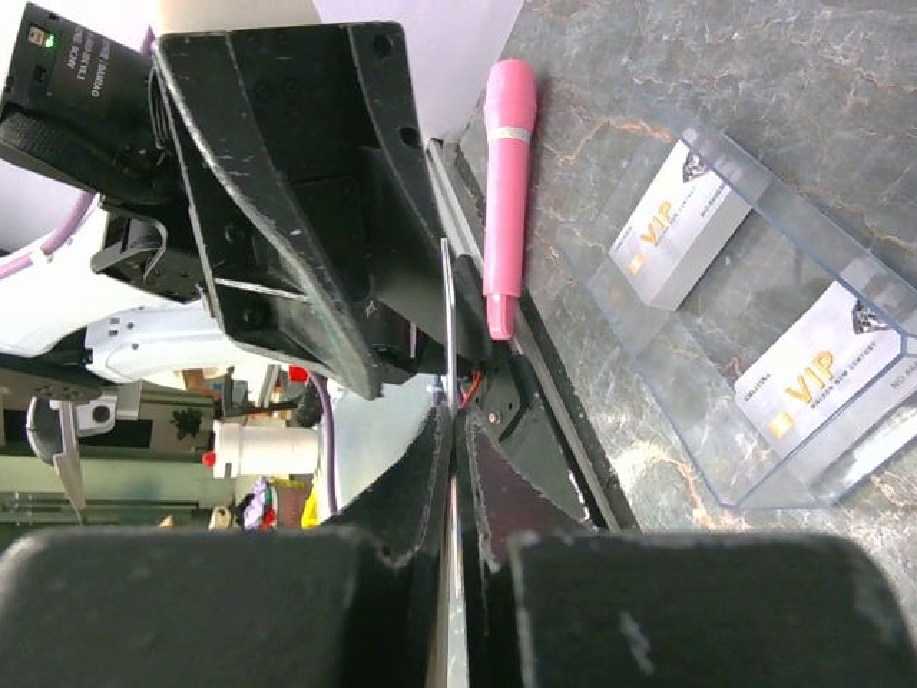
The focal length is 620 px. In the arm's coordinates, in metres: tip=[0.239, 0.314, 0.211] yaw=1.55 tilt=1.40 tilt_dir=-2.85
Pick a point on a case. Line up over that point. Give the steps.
Case: at (804, 364)
Going straight down, the gripper lands at: (911, 468)
Gap right in the picture ≈ -0.031 m
Gap up in the picture ≈ 0.050 m
Picture right, in the arm's axes = (cos(yaw), sin(yaw)) = (cos(1.55), sin(1.55)) = (0.021, 1.000)
Picture up, in the arm's axes = (-sin(yaw), cos(yaw)) = (-1.000, 0.021)
Move = gap right × picture right + gap up × picture up = -0.031 × (0.021, 1.000) + 0.050 × (-1.000, 0.021) = (-0.051, -0.030) m
Goal = tip + move = (0.239, 0.314) + (-0.051, -0.030) = (0.188, 0.284) m
Distance to move = √((-0.051)² + (-0.030)²) = 0.059 m
Lined up already (within 0.02 m)? 0.059 ≥ 0.02, so no
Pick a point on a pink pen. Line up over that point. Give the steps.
Pink pen: at (512, 82)
Going straight down, the gripper lands at: (911, 468)
Gap right in the picture ≈ -0.218 m
Gap up in the picture ≈ 0.347 m
Picture right, in the arm's axes = (cos(yaw), sin(yaw)) = (cos(1.55), sin(1.55)) = (0.021, 1.000)
Picture up, in the arm's axes = (-sin(yaw), cos(yaw)) = (-1.000, 0.021)
Move = gap right × picture right + gap up × picture up = -0.218 × (0.021, 1.000) + 0.347 × (-1.000, 0.021) = (-0.352, -0.211) m
Goal = tip + move = (0.239, 0.314) + (-0.352, -0.211) = (-0.113, 0.103) m
Distance to move = √((-0.352)² + (-0.211)²) = 0.410 m
Lined up already (within 0.02 m)? 0.410 ≥ 0.02, so no
